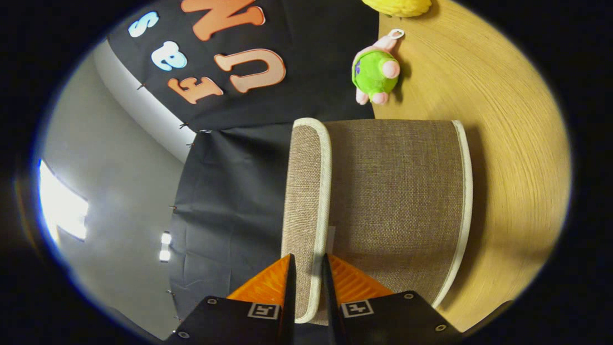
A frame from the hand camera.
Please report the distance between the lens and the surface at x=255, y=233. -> The surface at x=255, y=233 sits about 0.868 meters away.
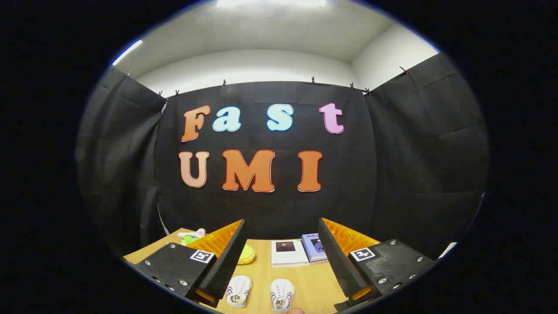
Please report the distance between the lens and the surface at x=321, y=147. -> The surface at x=321, y=147 sits about 0.920 meters away.
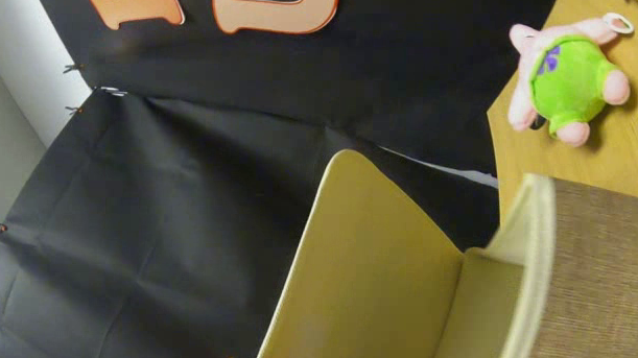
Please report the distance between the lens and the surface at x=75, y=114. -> The surface at x=75, y=114 sits about 1.078 meters away.
